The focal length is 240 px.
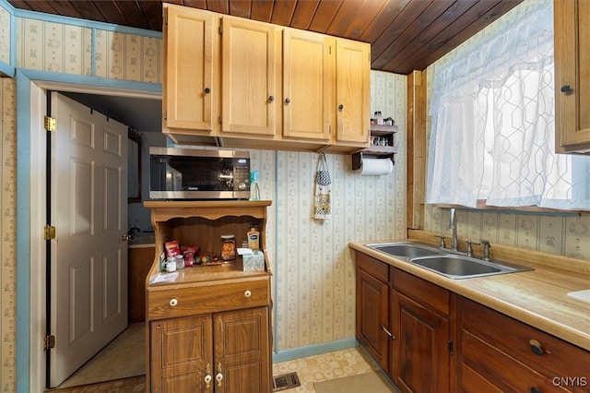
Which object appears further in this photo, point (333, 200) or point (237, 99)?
point (333, 200)

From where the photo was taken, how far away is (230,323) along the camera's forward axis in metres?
1.34

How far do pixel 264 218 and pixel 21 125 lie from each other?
1561mm

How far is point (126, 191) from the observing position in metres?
2.34

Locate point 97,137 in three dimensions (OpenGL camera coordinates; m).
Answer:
(-1.62, 0.48, -1.96)

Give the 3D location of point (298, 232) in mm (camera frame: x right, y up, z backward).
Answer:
(27, -292, -1979)

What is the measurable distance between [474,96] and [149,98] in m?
2.27

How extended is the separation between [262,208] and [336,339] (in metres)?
1.39

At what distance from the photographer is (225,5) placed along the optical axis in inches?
56.2

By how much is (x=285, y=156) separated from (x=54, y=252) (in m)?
1.70

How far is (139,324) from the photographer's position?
2.42 m

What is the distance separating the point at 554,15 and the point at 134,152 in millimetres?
3748

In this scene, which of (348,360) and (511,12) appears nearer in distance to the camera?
(511,12)

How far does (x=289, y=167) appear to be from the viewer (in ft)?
6.36

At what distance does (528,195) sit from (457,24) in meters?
1.18

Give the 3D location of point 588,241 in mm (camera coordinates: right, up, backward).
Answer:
(1473, -224, -1206)

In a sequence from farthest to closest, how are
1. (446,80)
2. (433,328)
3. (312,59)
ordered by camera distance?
(446,80) → (312,59) → (433,328)

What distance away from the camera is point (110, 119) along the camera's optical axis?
211 cm

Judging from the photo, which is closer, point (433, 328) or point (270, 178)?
point (433, 328)

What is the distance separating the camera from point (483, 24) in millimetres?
1604

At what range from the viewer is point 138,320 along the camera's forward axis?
2.44 metres

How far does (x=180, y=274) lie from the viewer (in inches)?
55.6

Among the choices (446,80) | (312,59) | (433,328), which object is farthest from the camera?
(446,80)
